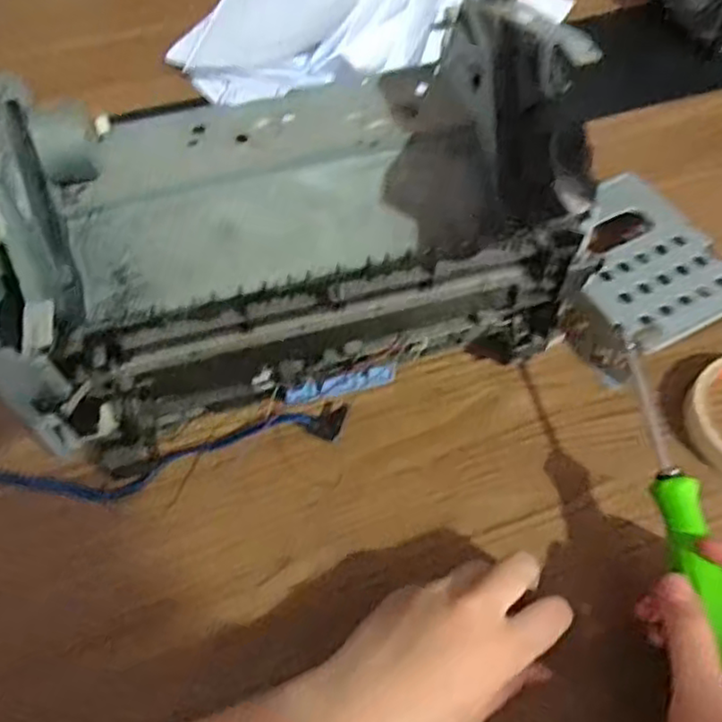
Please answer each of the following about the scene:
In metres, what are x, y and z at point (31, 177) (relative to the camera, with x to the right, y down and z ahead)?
(-0.177, -0.099, 0.344)

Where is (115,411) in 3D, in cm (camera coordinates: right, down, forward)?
(-13.4, 2.7, 36.2)

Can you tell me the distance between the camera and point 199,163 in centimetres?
43.6

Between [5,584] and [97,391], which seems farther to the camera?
[5,584]

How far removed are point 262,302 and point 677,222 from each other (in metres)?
0.314

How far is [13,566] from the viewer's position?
0.384 meters

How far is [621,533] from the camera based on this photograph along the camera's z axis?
392mm

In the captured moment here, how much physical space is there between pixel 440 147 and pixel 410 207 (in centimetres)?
4.5

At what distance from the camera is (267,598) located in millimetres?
383

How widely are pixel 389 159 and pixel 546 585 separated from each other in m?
0.278

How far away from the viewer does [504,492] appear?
0.408 m

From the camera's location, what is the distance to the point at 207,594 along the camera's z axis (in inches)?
15.08

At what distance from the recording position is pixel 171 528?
0.398 metres

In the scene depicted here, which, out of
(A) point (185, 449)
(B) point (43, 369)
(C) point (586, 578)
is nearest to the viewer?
(B) point (43, 369)

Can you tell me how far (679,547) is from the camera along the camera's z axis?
1.100 ft

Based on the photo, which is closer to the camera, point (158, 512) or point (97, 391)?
point (97, 391)

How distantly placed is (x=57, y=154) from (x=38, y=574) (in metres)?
0.244

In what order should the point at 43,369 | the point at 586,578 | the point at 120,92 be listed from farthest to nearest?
the point at 120,92, the point at 586,578, the point at 43,369

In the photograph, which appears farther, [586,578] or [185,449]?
[185,449]

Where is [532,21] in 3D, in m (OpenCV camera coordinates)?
(0.093, -0.185, 0.348)

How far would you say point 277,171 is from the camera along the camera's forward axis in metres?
0.440

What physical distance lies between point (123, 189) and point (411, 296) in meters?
0.208

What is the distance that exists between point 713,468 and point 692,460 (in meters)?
0.012
